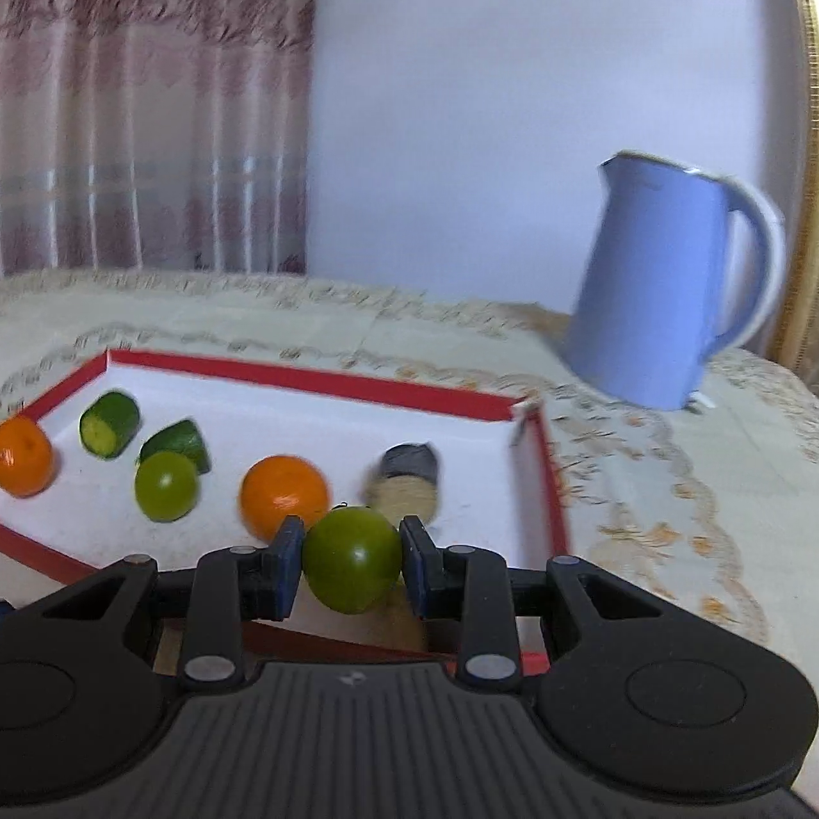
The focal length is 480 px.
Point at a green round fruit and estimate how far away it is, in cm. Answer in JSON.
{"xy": [353, 548], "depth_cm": 12.7}
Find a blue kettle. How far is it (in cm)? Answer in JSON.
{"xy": [641, 340], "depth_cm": 36.8}
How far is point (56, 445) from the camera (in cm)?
28.0
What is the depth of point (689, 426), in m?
0.355
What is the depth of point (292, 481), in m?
0.218
